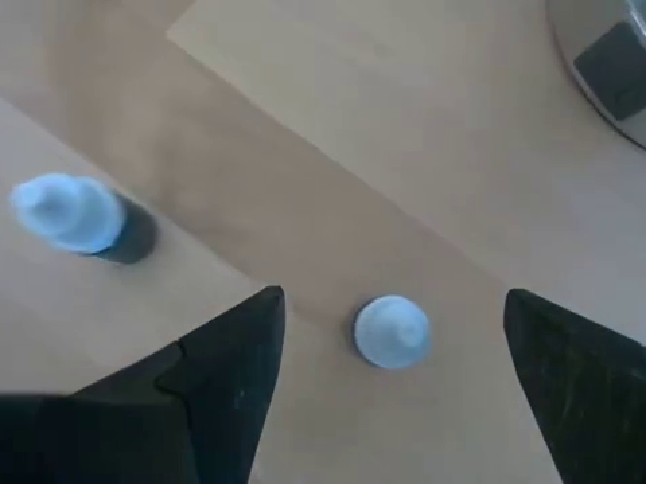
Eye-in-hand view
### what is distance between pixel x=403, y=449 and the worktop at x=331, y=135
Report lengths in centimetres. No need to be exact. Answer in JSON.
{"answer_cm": 11}

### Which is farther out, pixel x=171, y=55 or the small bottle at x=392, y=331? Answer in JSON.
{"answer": "pixel x=171, y=55"}

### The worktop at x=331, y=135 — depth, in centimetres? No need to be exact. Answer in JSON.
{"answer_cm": 15}

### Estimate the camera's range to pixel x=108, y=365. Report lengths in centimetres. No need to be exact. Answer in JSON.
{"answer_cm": 14}

